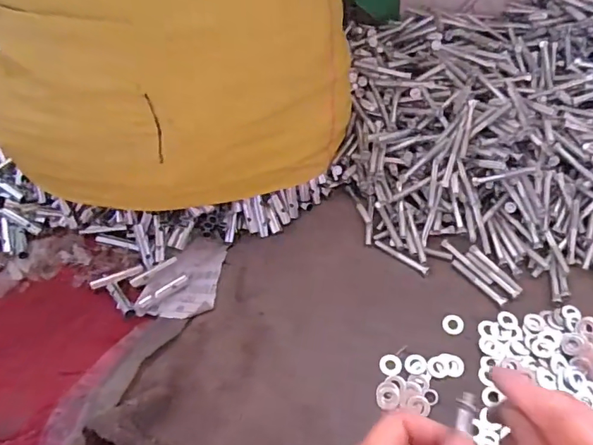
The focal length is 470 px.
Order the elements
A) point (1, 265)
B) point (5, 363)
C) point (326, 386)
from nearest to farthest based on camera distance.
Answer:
point (326, 386) < point (5, 363) < point (1, 265)

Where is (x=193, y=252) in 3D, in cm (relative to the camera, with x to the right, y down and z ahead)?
(-9.5, 2.9, 45.2)

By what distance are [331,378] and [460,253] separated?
163 mm

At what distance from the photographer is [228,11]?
1.307 ft

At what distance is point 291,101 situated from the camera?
42.2 centimetres

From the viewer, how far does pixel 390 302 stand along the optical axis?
0.39 m

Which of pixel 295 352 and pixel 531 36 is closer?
pixel 295 352

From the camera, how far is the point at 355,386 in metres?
0.34

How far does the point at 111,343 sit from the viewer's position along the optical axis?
0.39 m

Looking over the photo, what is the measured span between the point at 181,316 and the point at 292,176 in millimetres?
160

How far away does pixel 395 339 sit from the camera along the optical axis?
0.36 meters

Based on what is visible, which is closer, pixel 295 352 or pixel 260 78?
pixel 295 352

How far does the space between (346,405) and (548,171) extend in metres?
0.27

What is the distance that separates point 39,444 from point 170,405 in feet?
0.31

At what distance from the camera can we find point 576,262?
39.4 centimetres

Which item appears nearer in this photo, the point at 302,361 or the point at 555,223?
the point at 302,361

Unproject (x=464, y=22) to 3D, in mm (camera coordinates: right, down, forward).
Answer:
(184, -218, 500)

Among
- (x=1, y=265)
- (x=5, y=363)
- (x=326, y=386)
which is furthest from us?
(x=1, y=265)

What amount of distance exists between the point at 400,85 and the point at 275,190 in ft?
0.53

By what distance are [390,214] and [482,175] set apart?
0.309 feet

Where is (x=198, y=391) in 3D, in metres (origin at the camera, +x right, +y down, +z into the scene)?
(-0.068, 0.120, 0.336)

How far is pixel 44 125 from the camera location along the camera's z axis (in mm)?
414

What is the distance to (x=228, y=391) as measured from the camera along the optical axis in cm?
33.5
